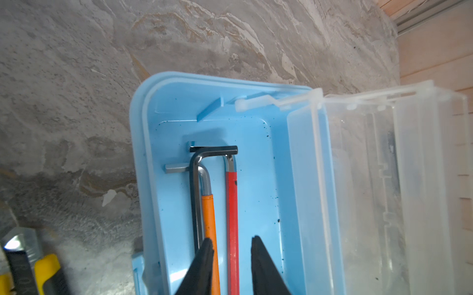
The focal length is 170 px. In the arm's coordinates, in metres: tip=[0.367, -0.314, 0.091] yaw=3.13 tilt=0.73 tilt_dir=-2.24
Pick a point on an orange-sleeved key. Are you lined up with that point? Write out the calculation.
Orange-sleeved key: at (210, 217)
Where the gripper would land if lowered straight down: (194, 217)
Error right in the picture ≈ 0.015 m
Error up in the picture ≈ -0.002 m
Picture right, in the arm's axes = (cos(yaw), sin(yaw)) = (cos(3.13), sin(3.13)) = (-1.000, 0.012)
Picture up, in the arm's axes = (-sin(yaw), cos(yaw)) = (-0.012, -1.000)
Move = error right × picture right + error up × picture up = 0.015 × (-1.000, 0.012) + (-0.002) × (-0.012, -1.000) = (-0.015, 0.002) m
Goal = tip + move = (0.367, -0.314) + (-0.015, 0.002) = (0.352, -0.312) m
Length of the move = √((-0.015)² + 0.002²) = 0.015 m
Lined up (within 0.02 m)? 0.015 < 0.02, so yes
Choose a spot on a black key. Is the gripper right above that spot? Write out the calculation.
Black key: at (194, 204)
Where the gripper would land if lowered straight down: (194, 217)
Error right in the picture ≈ 0.000 m
Error up in the picture ≈ 0.011 m
Picture right, in the arm's axes = (cos(yaw), sin(yaw)) = (cos(3.13), sin(3.13)) = (-1.000, 0.012)
Picture up, in the arm's axes = (-sin(yaw), cos(yaw)) = (-0.012, -1.000)
Move = error right × picture right + error up × picture up = 0.000 × (-1.000, 0.012) + 0.011 × (-0.012, -1.000) = (0.000, -0.011) m
Goal = tip + move = (0.367, -0.314) + (0.000, -0.011) = (0.367, -0.325) m
Length of the move = √(0.000² + (-0.011)²) = 0.011 m
Lined up (within 0.02 m)? 0.011 < 0.02, so yes
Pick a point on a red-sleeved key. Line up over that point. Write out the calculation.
Red-sleeved key: at (232, 204)
Where the gripper would land if lowered straight down: (194, 217)
Error right in the picture ≈ 0.039 m
Error up in the picture ≈ 0.007 m
Picture right, in the arm's axes = (cos(yaw), sin(yaw)) = (cos(3.13), sin(3.13)) = (-1.000, 0.012)
Picture up, in the arm's axes = (-sin(yaw), cos(yaw)) = (-0.012, -1.000)
Move = error right × picture right + error up × picture up = 0.039 × (-1.000, 0.012) + 0.007 × (-0.012, -1.000) = (-0.039, -0.007) m
Goal = tip + move = (0.367, -0.314) + (-0.039, -0.007) = (0.328, -0.321) m
Length of the move = √((-0.039)² + (-0.007)²) = 0.040 m
Lined up already (within 0.02 m)? 0.040 ≥ 0.02, so no
